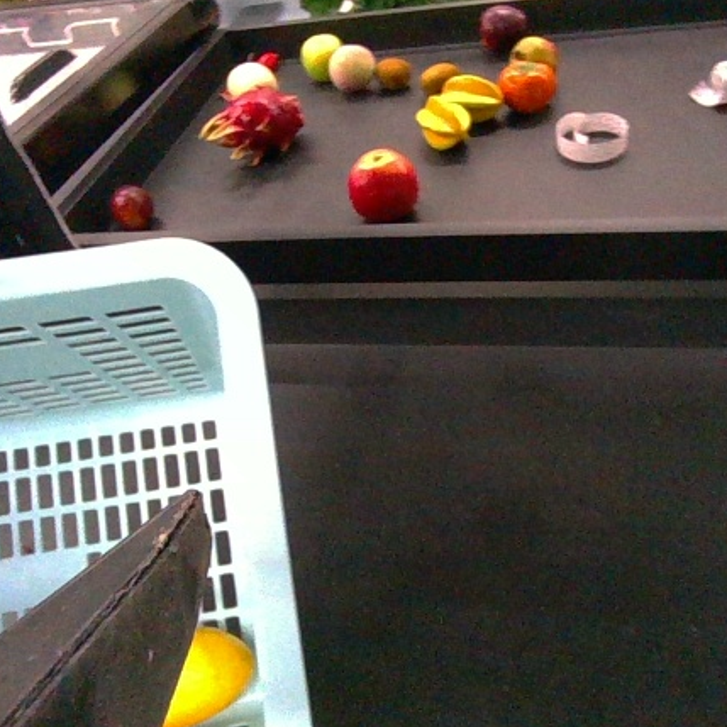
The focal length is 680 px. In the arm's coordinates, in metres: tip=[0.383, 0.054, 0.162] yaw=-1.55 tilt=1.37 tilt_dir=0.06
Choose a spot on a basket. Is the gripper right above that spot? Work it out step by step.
Basket: pixel (68, 388)
Spot straight below the gripper: below the picture
Gap right in the picture ≈ -0.248 m
Gap up in the picture ≈ 0.227 m
Picture right, in the arm's axes = (cos(yaw), sin(yaw)) = (cos(-1.55), sin(-1.55)) = (0.021, -1.000)
Picture up, in the arm's axes = (-sin(yaw), cos(yaw)) = (1.000, 0.021)
Move = gap right · picture right + gap up · picture up = -0.248 · (0.021, -1.000) + 0.227 · (1.000, 0.021) = (0.222, 0.253) m
New position = tip + move = (0.383, 0.054) + (0.222, 0.253) = (0.605, 0.307) m
Length of the move = √(0.222² + 0.253²) = 0.337 m
Lined up (within 0.02 m)? 0.337 ≥ 0.02, so no
